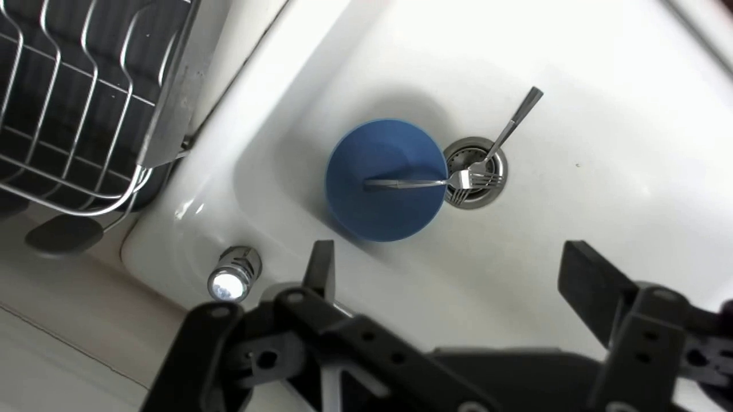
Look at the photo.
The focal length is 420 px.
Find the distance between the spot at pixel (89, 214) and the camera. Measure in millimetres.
Roughly 322mm.
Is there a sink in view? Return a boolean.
True
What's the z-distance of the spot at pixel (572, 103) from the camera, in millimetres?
About 603mm.
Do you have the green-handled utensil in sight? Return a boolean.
False
